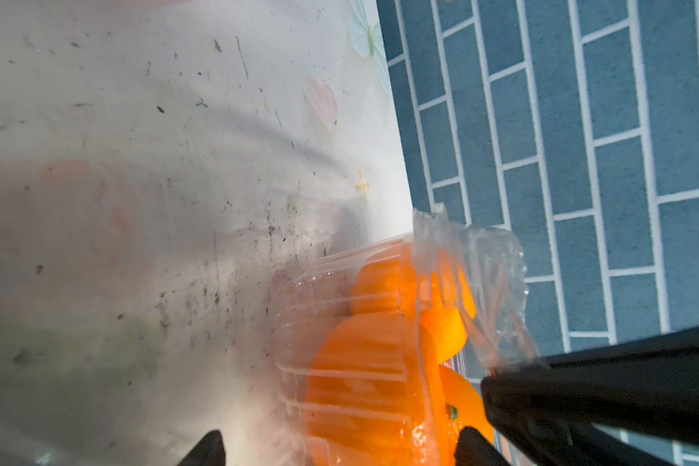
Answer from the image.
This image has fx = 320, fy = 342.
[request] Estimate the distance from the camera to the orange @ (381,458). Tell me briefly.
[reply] The camera is 102 mm from the orange @ (381,458).
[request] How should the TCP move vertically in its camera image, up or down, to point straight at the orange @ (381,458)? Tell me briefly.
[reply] Down, in the camera frame.
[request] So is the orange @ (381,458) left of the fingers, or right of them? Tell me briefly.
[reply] Right, no doubt.
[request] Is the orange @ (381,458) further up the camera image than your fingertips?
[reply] No.
